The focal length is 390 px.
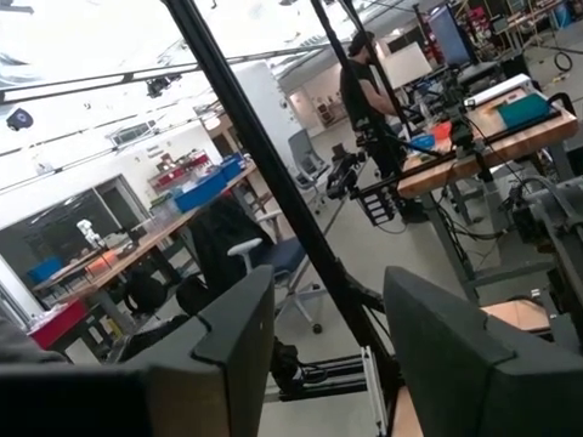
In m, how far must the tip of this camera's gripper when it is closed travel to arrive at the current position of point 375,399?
0.71

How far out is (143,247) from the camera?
3.56m

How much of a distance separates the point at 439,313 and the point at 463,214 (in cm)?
302.1

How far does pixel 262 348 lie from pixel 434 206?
192.7 cm

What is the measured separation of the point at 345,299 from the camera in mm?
726

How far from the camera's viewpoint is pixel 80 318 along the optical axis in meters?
3.06

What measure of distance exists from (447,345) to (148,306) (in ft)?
13.61

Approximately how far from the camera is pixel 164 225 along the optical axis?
4.12 metres

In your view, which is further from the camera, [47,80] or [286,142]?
[286,142]

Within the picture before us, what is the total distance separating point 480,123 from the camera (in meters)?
2.01

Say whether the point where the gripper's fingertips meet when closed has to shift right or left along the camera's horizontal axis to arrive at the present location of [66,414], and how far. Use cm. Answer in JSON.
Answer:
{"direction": "left", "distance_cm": 3.2}

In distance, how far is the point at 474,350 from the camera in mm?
64

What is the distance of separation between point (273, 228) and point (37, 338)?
1.83 metres

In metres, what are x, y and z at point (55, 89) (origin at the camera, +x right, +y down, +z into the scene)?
(-1.693, -0.928, 2.829)

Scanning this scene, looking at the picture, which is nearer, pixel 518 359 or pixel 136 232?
pixel 518 359

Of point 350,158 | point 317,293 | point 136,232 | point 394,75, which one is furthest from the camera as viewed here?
point 136,232

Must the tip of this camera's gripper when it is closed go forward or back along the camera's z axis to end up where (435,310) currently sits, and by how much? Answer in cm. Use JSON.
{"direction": "back", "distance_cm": 3.2}

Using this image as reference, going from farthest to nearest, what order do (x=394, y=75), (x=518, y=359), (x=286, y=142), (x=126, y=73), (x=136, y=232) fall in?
(x=286, y=142)
(x=136, y=232)
(x=126, y=73)
(x=394, y=75)
(x=518, y=359)

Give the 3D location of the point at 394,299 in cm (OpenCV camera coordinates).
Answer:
(2.6, 2.0, 9.8)

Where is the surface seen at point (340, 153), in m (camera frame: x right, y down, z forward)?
(0.267, -0.351, 2.124)

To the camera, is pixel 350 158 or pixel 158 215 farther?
pixel 158 215

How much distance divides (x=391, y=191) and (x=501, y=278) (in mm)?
739

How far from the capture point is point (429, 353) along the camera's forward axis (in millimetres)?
80

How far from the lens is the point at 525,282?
2086 mm

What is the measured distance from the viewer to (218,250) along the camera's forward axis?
2693mm

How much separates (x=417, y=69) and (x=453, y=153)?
0.88 meters

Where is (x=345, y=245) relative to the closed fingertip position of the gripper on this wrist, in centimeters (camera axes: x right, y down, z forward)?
(52.6, 25.2, 380.2)
